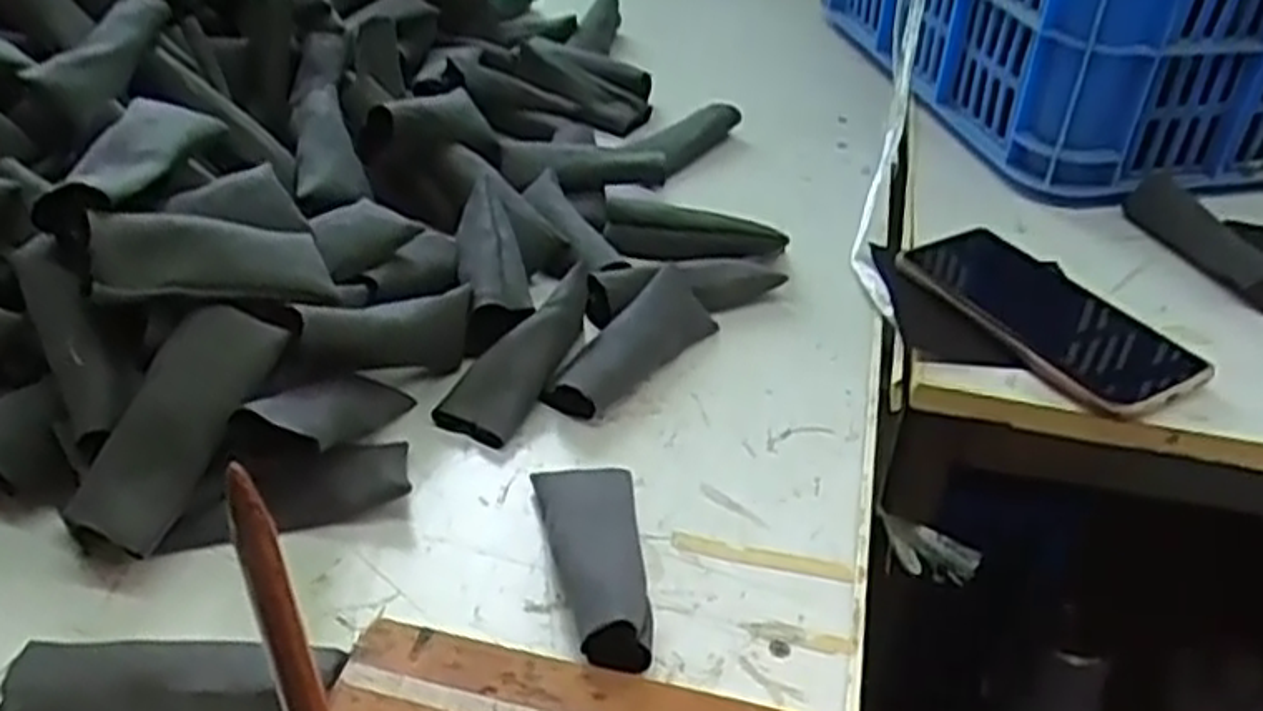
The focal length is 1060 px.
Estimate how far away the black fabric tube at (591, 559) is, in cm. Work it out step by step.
Opposite edges: (582, 468), (612, 669)
Physical span ≈ 8.0 cm
Apparent span = √((612 − 582)² + (669 − 468)²) = 203 px
Depth = focal length × physical span / apparent span = 1060 × 8.0 / 203 = 41.8 cm
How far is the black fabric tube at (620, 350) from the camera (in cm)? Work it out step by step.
Opposite edges: (686, 275), (556, 410)
Physical span ≈ 9.2 cm
Apparent span = √((686 − 556)² + (410 − 275)²) = 187 px
Depth = focal length × physical span / apparent span = 1060 × 9.2 / 187 = 52.1 cm
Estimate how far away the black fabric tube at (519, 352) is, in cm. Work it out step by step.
Opposite edges: (585, 266), (448, 430)
Physical span ≈ 10.4 cm
Apparent span = √((585 − 448)² + (430 − 266)²) = 214 px
Depth = focal length × physical span / apparent span = 1060 × 10.4 / 214 = 51.5 cm
